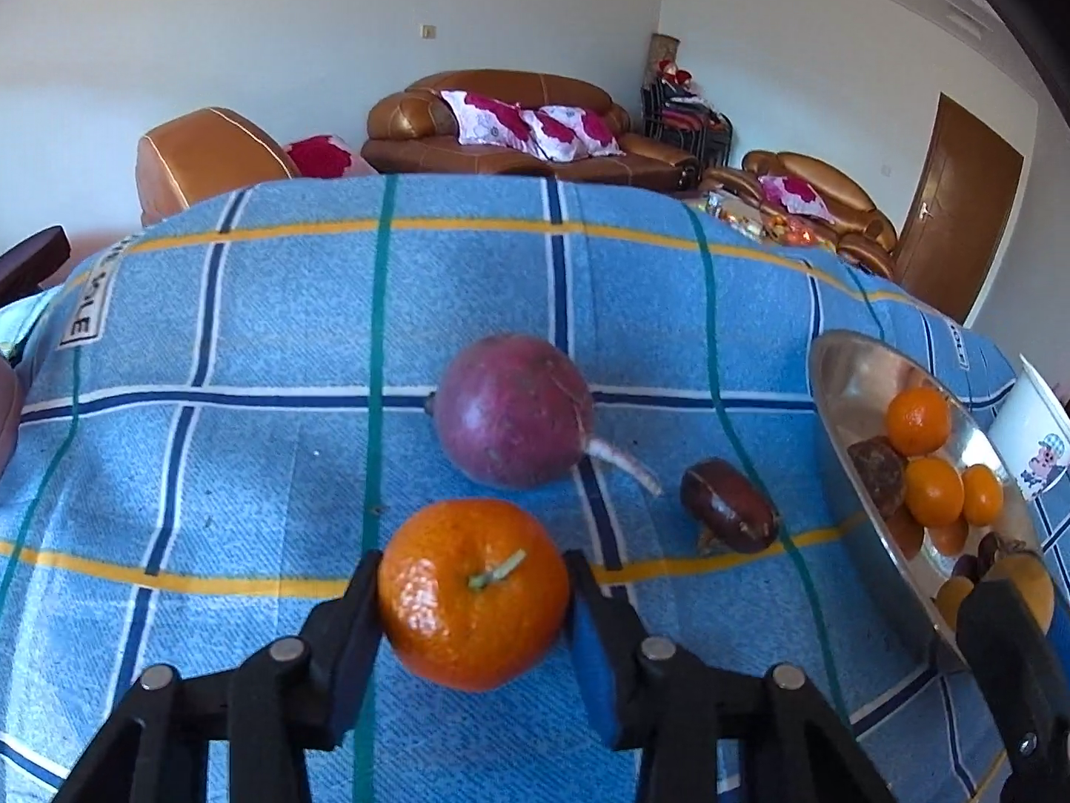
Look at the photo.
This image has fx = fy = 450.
How wide do my fingers need to spread to hold the orange at [475, 603], in centimeters?
4.3 centimeters.
camera to the desk at [188, 476] distance pls
Measure in centimeters.
14.5 centimeters.
Estimate the distance from the camera to the orange at [475, 603]. Measure in centimeters.
8.8 centimeters.
